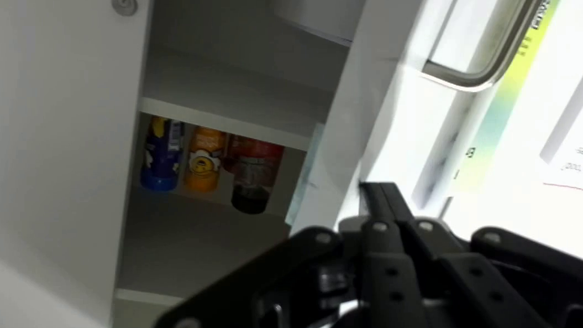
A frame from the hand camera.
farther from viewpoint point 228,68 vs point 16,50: point 228,68
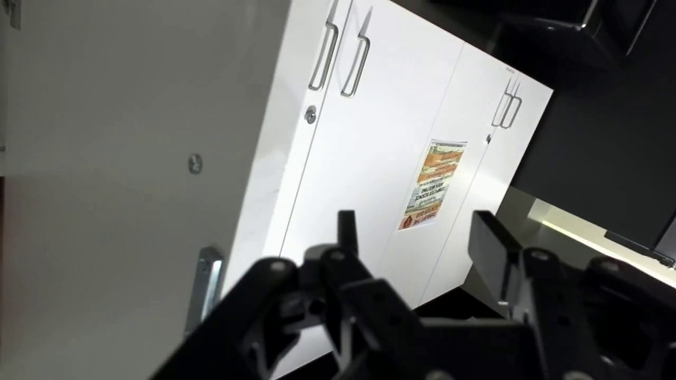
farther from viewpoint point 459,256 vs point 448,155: point 459,256
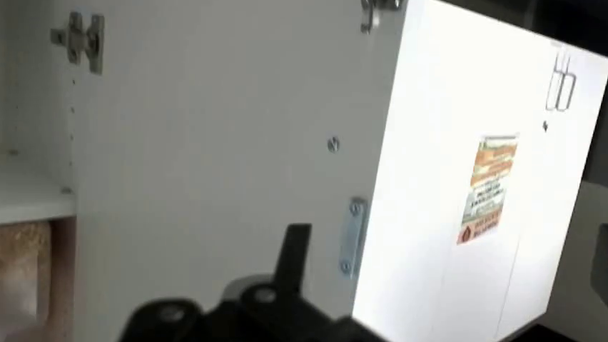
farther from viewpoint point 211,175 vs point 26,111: point 26,111
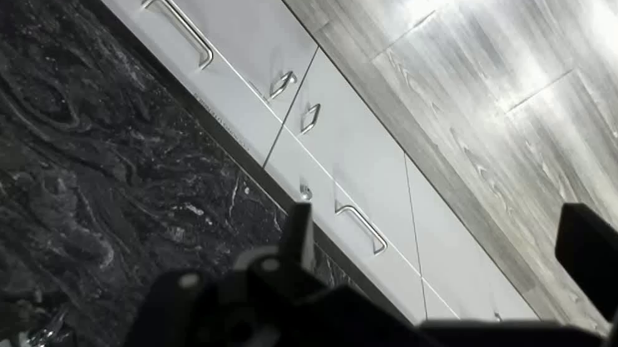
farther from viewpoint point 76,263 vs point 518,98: point 518,98
